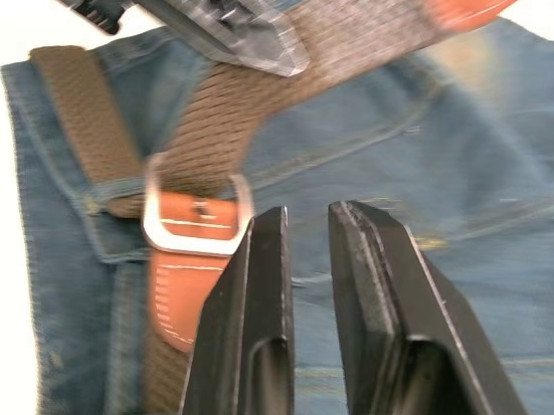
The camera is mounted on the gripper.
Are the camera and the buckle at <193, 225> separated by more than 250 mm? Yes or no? No
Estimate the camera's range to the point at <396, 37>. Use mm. Around 139 mm
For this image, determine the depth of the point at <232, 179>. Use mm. Around 171 mm
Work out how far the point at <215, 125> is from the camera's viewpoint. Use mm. Around 157 mm
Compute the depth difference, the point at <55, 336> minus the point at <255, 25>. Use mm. Around 50 mm
